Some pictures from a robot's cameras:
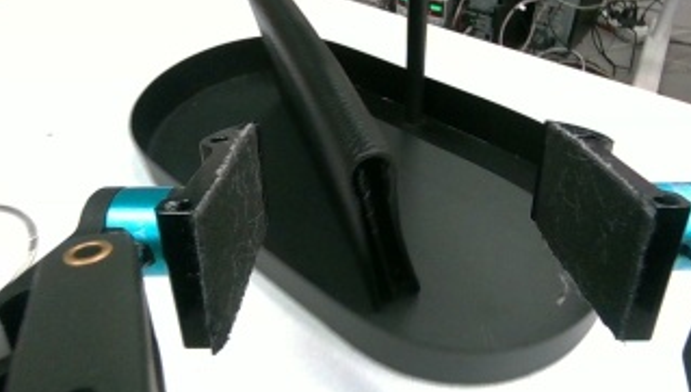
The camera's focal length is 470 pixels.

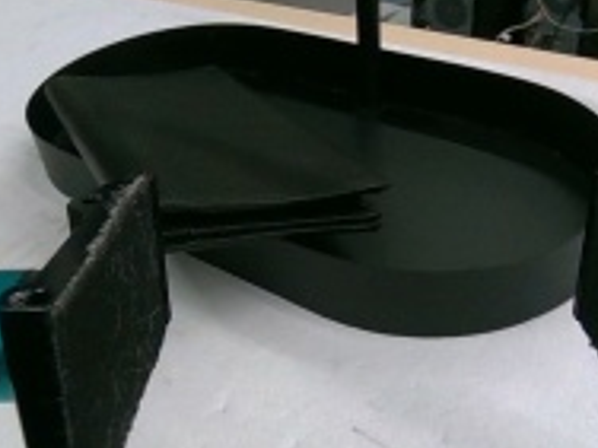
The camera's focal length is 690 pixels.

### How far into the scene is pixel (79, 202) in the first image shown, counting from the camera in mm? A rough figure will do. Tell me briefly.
It's roughly 280 mm from the lens.

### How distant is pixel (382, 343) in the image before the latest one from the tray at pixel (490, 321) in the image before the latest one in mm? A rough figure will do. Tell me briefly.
Straight line: 54 mm.

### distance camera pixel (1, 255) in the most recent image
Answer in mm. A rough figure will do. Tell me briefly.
The camera is 301 mm from pixel (1, 255) in the most recent image.

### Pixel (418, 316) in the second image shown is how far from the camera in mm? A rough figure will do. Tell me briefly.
Approximately 230 mm.

